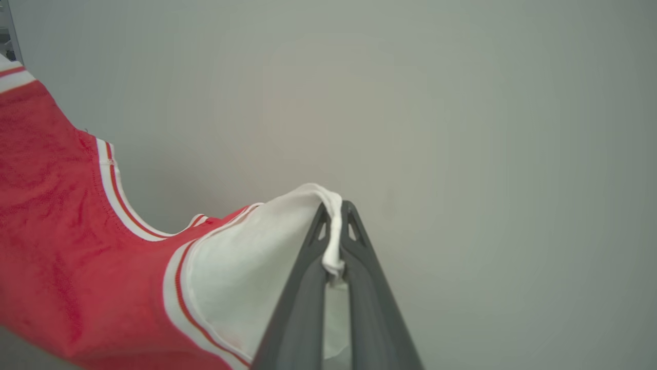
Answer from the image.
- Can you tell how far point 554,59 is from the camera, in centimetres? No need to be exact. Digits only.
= 24
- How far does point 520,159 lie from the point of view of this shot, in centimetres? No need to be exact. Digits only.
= 26
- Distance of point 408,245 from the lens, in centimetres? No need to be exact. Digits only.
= 35
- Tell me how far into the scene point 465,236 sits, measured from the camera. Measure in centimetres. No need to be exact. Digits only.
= 32
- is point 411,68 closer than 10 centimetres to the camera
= Nope
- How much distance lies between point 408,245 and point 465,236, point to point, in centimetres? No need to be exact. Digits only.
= 7
